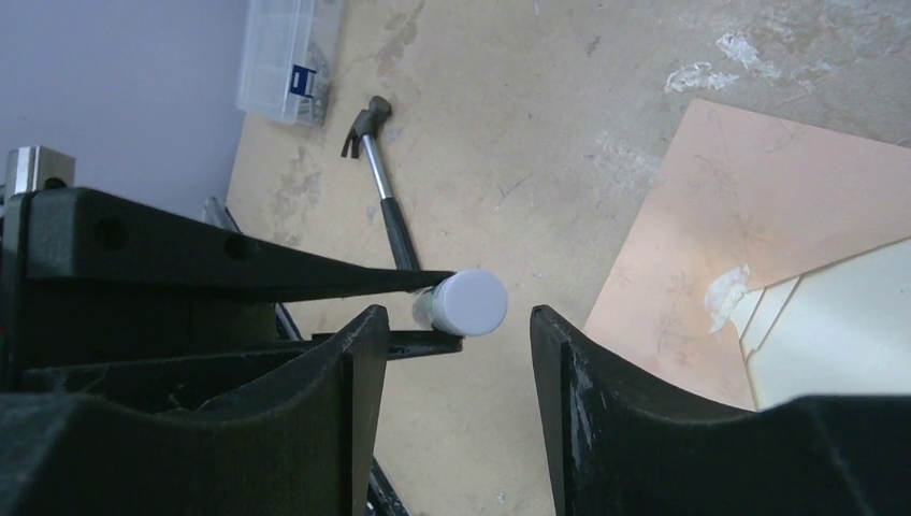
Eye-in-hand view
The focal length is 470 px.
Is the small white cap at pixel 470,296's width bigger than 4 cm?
No
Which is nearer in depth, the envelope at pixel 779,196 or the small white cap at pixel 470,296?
Pretty sure it's the small white cap.
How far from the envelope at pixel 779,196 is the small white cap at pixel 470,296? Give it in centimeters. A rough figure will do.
Straight line: 15 cm.
